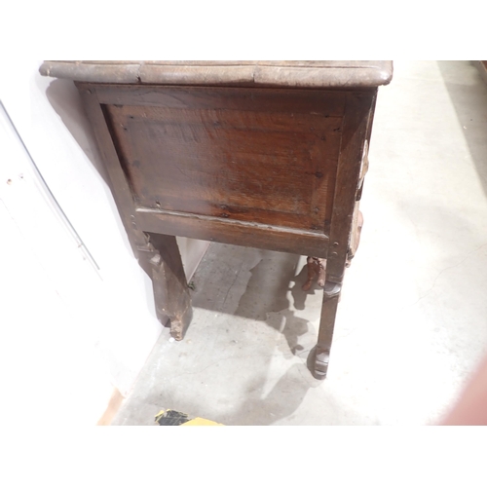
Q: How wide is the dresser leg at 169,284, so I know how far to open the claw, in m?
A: Around 0.077 meters across.
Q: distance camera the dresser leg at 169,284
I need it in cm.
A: Somewhere near 126.9 centimeters.
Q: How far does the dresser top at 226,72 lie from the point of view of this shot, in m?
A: Approximately 0.815 meters.
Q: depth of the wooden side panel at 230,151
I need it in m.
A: Somewhere near 0.944 meters.
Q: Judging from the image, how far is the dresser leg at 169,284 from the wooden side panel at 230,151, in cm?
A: ~44.7 centimeters
